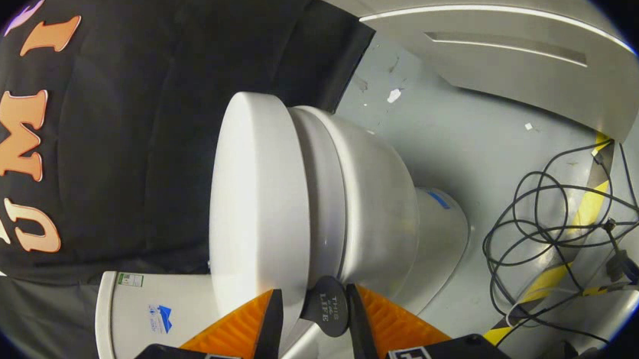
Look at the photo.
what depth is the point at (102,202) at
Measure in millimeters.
about 796 mm
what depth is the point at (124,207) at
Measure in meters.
about 0.887 m
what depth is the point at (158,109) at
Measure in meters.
about 0.794 m
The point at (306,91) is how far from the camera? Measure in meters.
about 1.136 m
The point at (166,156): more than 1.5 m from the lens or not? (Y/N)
N
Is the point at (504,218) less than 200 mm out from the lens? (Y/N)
N
